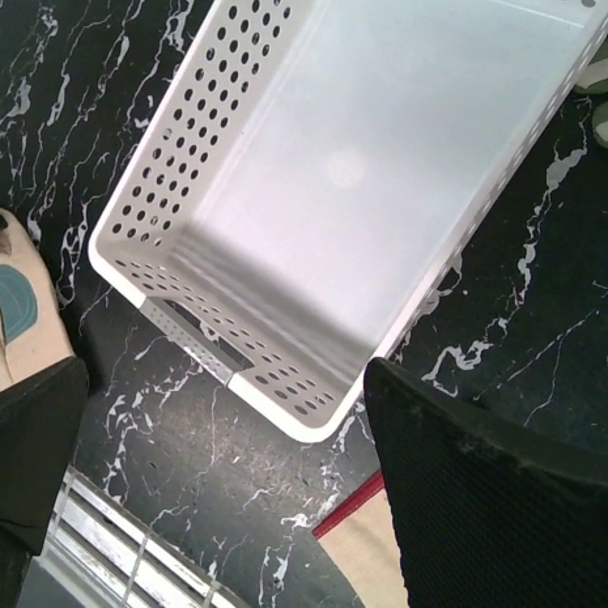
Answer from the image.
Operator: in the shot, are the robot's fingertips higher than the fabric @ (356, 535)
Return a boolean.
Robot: True
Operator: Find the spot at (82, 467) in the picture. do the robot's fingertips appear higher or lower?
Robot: Higher
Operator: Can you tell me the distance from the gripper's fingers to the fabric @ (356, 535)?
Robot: 9.6 inches
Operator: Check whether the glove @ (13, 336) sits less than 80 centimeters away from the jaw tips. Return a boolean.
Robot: True
